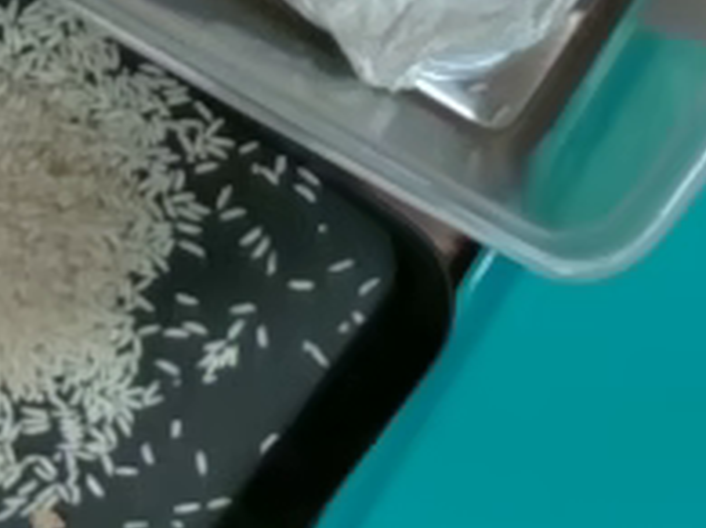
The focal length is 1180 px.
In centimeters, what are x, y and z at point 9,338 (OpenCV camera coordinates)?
(-8.8, 1.9, 32.1)

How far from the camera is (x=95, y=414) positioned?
0.328 m

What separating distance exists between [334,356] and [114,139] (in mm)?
82

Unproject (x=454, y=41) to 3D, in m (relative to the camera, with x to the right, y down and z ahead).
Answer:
(0.024, -0.052, 0.274)

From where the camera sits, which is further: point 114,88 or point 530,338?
point 530,338

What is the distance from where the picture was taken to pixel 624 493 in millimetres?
343

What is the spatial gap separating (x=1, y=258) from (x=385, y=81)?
11.1cm

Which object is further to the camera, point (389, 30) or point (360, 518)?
point (360, 518)

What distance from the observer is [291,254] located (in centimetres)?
32.0

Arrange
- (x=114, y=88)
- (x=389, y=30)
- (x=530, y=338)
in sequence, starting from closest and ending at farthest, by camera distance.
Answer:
(x=389, y=30) < (x=114, y=88) < (x=530, y=338)

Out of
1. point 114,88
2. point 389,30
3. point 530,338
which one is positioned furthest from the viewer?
point 530,338

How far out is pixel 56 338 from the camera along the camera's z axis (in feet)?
1.055

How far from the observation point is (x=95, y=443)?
33.1 cm

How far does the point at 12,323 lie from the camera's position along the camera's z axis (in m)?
0.320

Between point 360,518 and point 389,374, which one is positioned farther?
point 360,518

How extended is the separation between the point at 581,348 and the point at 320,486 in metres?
0.082

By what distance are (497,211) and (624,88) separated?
75mm

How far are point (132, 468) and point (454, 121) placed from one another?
0.131 meters

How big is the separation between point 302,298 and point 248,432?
0.041 metres

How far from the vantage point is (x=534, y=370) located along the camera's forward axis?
33.1 centimetres

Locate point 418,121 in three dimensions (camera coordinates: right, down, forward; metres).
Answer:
(0.016, -0.034, 0.281)

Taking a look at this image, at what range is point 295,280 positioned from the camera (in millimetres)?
321

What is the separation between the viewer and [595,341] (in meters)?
0.330
